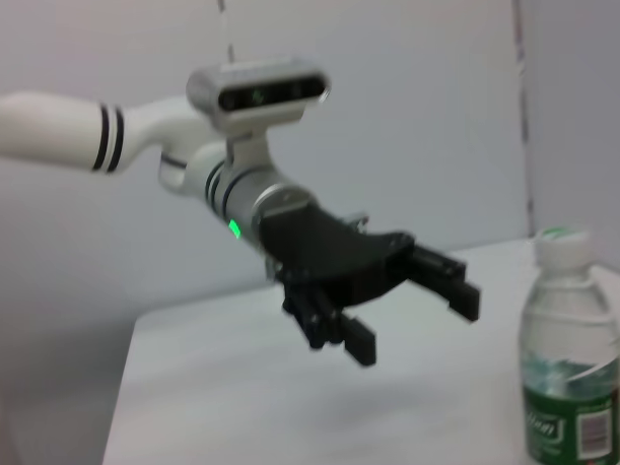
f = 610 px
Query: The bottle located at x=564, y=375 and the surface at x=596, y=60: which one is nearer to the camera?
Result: bottle located at x=564, y=375
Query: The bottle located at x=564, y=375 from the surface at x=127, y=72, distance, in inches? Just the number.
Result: 24.9
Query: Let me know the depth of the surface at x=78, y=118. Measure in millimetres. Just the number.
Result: 482
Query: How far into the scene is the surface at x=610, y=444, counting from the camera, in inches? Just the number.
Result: 14.8
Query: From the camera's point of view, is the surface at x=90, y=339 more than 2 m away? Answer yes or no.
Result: No.
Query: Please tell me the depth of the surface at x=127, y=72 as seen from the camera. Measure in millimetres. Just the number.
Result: 784
